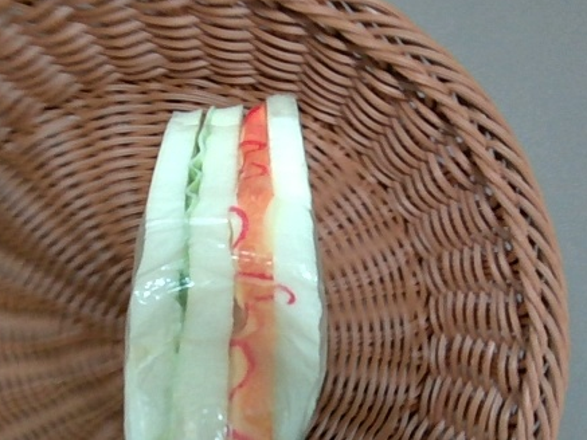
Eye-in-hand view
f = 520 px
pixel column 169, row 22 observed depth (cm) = 19.1
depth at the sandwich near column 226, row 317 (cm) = 13.2
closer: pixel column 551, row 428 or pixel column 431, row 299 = pixel column 551, row 428
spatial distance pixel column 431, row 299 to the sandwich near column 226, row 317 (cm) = 12.1
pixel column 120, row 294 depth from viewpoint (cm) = 21.9
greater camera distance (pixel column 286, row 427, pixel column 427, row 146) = pixel column 427, row 146
